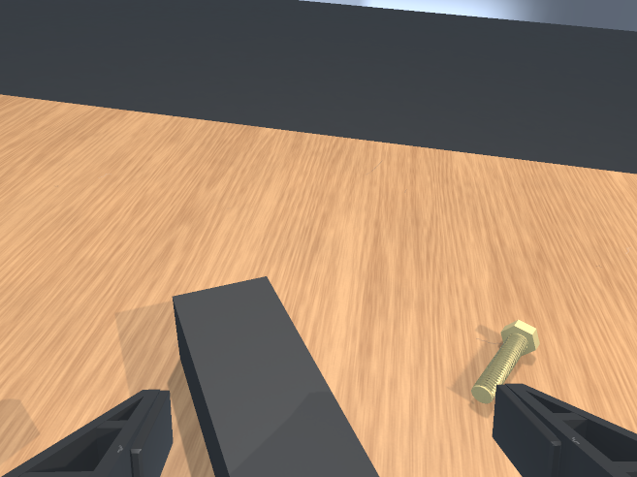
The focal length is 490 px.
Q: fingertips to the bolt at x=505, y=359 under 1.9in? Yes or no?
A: No.
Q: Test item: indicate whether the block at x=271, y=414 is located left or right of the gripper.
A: Left.
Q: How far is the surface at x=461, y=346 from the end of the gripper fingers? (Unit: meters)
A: 0.120m.
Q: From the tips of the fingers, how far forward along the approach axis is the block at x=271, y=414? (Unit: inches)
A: 1.2in.
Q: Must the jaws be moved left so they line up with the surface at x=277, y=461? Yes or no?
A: Yes.
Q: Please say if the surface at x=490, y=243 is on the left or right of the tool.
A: Right.
